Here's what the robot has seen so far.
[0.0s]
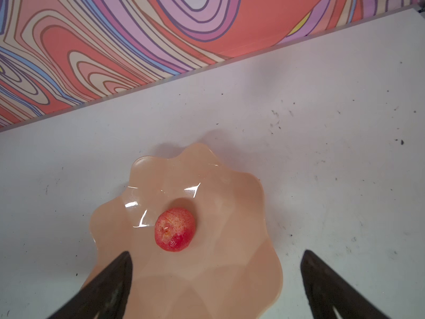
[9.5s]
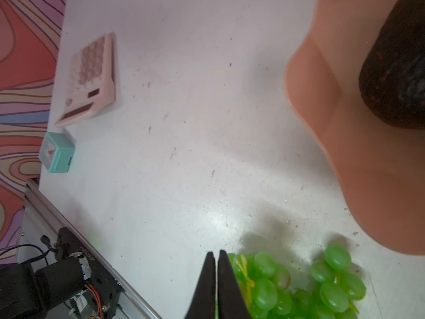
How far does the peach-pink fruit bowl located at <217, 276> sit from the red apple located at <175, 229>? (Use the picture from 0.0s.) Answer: 0.079 meters or so.
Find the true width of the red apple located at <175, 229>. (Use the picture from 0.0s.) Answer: Maybe 0.055 meters.
